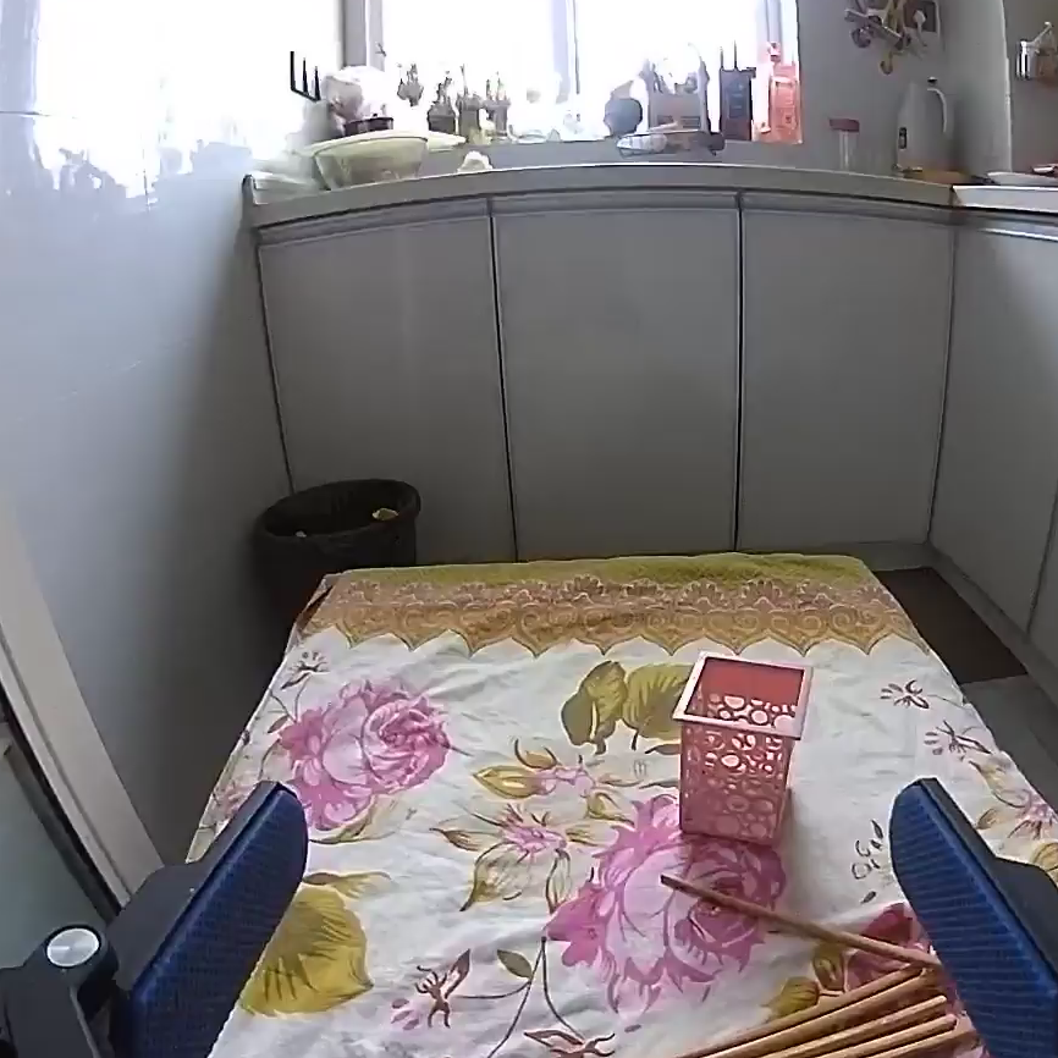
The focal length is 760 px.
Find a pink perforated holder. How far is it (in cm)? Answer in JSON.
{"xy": [723, 788], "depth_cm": 46.0}
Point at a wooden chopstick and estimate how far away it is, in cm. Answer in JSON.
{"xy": [798, 926], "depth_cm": 40.5}
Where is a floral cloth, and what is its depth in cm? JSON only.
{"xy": [479, 937], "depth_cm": 41.2}
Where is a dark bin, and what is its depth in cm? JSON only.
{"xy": [288, 545], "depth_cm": 98.8}
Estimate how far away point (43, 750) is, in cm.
39.6
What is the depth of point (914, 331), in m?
1.20
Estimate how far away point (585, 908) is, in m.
0.43
